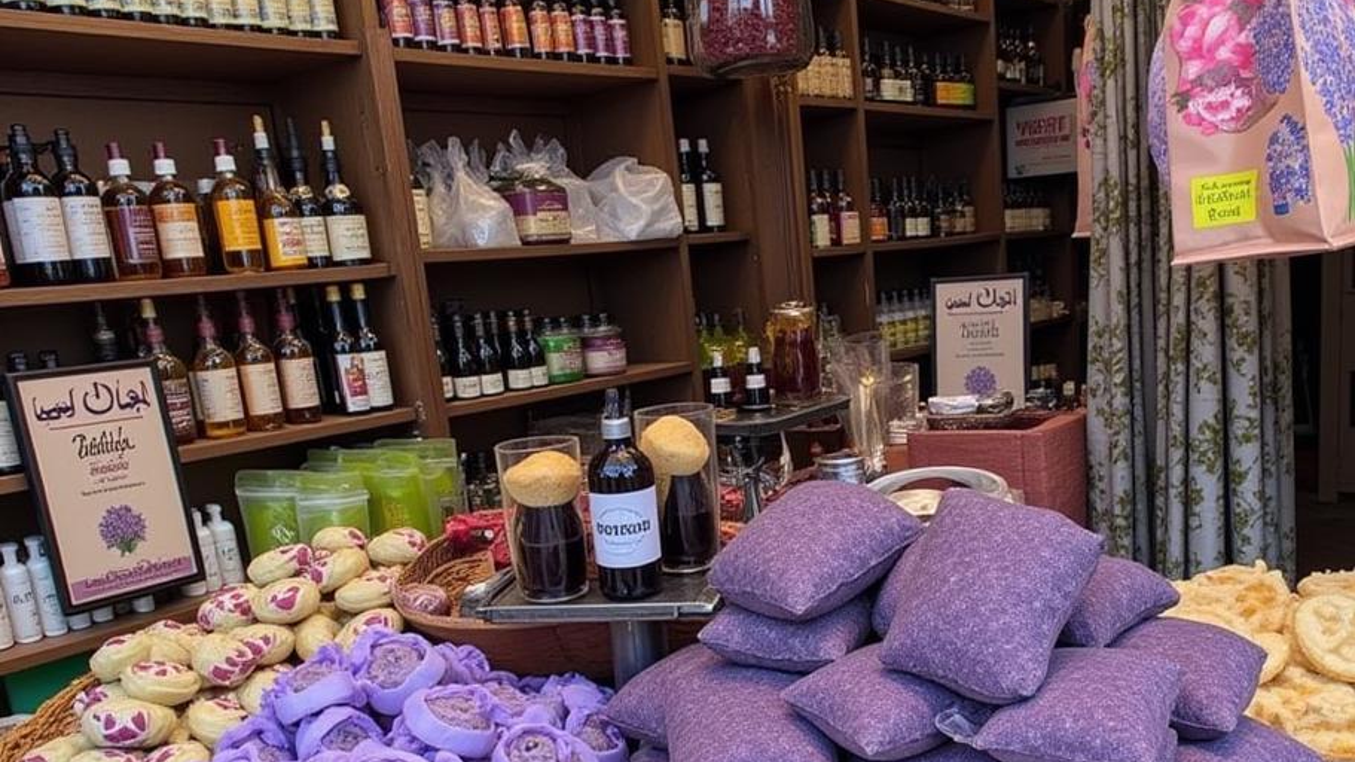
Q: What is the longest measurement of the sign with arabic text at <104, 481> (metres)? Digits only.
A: 0.25
